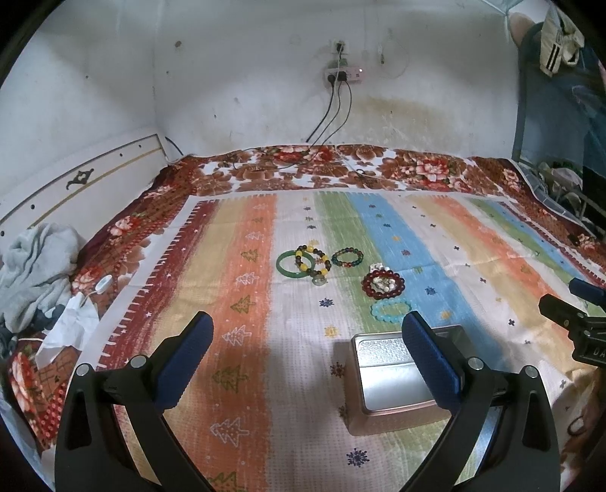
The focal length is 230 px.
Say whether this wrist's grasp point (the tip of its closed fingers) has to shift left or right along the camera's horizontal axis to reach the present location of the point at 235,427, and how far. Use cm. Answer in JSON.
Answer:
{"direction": "left", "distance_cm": 7.7}

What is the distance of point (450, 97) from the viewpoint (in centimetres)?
87.4

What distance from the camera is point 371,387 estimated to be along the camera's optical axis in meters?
0.23

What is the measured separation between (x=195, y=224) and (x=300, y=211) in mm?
294

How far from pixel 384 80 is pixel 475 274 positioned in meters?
1.00

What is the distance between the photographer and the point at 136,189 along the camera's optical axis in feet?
2.57

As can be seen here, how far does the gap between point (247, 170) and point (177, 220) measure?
15.81 inches

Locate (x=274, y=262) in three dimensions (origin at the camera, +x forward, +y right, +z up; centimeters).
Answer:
(44.6, -6.4, -2.5)

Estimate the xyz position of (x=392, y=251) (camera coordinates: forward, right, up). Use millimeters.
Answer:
(475, 183, -4)

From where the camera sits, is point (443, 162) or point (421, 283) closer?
point (421, 283)

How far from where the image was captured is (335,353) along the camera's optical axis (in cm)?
28.0

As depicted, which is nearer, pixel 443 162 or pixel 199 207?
pixel 199 207

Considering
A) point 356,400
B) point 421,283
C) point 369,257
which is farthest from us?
point 369,257

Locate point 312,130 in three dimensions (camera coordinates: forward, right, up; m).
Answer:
(1.035, 0.024, 0.583)

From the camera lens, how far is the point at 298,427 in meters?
0.19

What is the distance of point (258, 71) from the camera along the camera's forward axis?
0.85 metres

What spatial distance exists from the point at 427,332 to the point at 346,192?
0.70 metres

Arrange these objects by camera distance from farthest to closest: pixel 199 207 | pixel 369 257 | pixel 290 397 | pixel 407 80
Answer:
pixel 407 80, pixel 199 207, pixel 369 257, pixel 290 397

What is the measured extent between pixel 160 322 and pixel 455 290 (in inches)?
20.14

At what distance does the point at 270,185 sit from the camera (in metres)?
0.81

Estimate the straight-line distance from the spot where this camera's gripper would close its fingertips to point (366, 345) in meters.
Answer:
0.14

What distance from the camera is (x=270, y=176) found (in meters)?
0.87

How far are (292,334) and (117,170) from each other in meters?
0.96

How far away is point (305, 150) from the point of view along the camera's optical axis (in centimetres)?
104.5

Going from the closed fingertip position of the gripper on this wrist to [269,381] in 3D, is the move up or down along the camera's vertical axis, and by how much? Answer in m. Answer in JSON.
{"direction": "down", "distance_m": 0.119}

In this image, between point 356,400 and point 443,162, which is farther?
point 443,162

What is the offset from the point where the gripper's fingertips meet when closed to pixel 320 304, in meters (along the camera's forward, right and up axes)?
(0.225, 0.022, -0.051)
